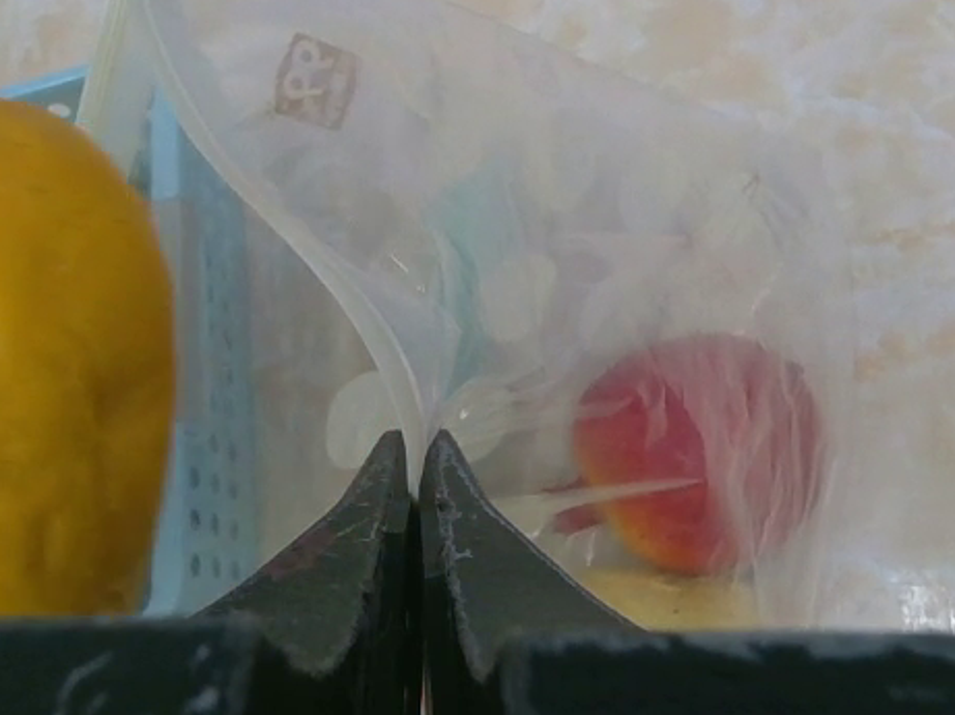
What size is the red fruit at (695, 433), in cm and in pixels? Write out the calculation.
Actual span ≈ 7.7 cm
Endpoints: (661, 343), (746, 563)
Apparent span = √((746 − 661)² + (563 − 343)²) = 236 px
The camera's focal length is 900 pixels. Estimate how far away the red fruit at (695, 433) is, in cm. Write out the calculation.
Distance from the camera = focal length × actual span ÷ apparent span = 900 × 7.7 ÷ 236 = 29.4 cm
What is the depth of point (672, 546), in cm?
28.1
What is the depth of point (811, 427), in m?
0.307
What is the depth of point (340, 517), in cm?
10.4
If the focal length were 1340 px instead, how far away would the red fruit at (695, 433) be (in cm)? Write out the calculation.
Distance from the camera = focal length × actual span ÷ apparent span = 1340 × 7.7 ÷ 236 = 43.7 cm
